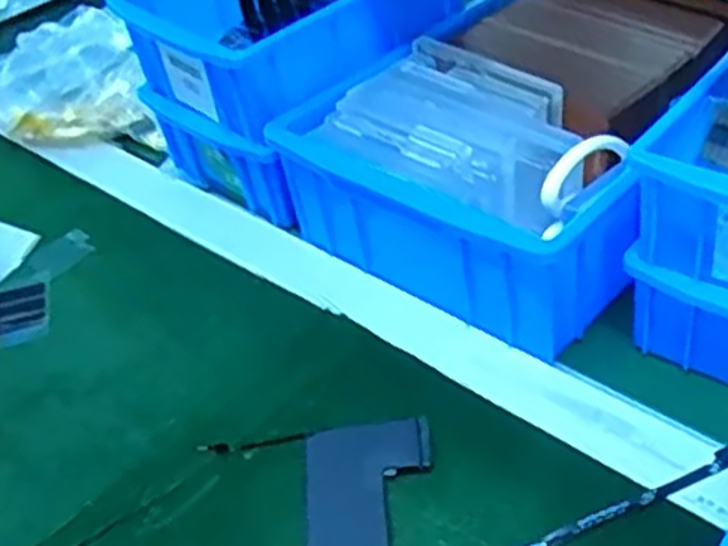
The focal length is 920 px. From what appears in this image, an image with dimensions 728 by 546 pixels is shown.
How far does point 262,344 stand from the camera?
517 millimetres

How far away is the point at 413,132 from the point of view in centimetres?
52.6

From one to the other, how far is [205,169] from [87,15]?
0.16 meters

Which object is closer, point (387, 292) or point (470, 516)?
point (470, 516)

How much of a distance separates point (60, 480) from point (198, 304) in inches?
5.29

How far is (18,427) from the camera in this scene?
0.49m

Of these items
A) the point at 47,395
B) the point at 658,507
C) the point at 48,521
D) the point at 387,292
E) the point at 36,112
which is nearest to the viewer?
the point at 658,507

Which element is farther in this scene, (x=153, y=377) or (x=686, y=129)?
(x=153, y=377)

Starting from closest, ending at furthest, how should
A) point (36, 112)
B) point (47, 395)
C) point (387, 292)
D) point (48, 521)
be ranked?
1. point (48, 521)
2. point (47, 395)
3. point (387, 292)
4. point (36, 112)

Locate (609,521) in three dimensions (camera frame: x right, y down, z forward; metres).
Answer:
(0.107, 0.109, 0.389)

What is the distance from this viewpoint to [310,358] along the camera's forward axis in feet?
1.65

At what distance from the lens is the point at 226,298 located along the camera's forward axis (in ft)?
1.81

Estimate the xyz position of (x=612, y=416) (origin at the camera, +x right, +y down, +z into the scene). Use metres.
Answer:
(0.123, 0.071, 0.443)

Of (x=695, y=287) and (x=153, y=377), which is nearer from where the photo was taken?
(x=695, y=287)

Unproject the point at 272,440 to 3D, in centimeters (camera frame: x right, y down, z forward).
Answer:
(-4.5, 8.4, 46.0)

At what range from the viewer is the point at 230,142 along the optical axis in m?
0.59

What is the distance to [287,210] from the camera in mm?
587

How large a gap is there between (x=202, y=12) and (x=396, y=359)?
29.3 centimetres

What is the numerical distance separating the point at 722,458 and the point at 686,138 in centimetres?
15.2

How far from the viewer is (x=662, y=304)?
17.53 inches

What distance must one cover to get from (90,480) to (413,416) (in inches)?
6.29

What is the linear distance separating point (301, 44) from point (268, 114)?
0.145 ft

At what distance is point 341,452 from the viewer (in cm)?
44.5
